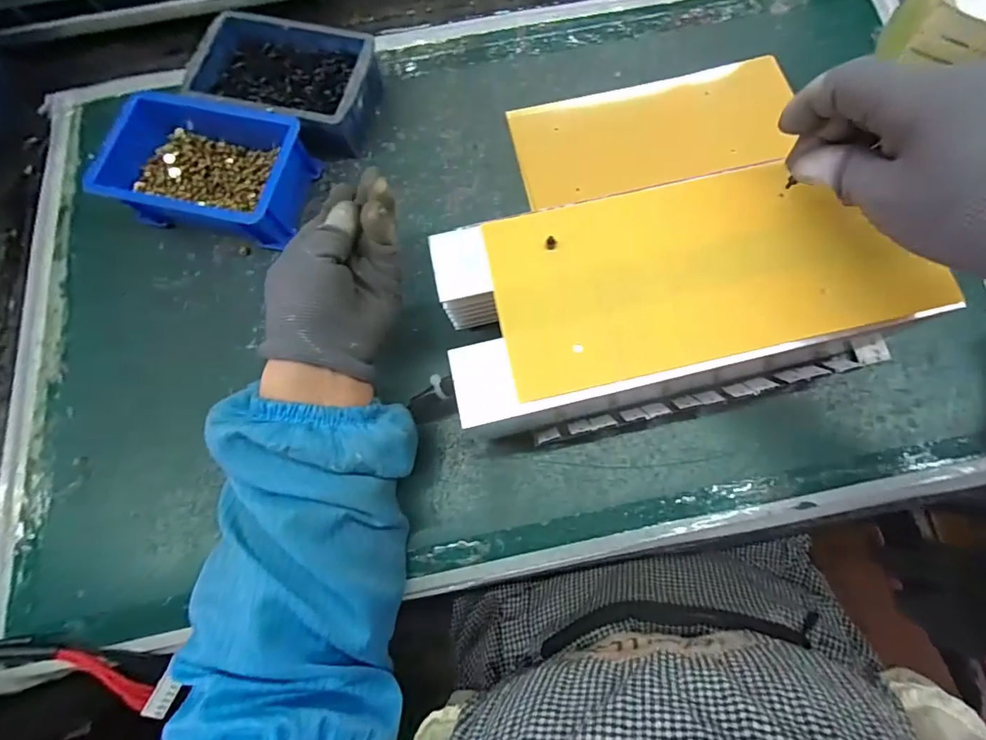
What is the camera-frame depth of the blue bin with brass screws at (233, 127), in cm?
40.4
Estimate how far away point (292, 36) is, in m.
0.403
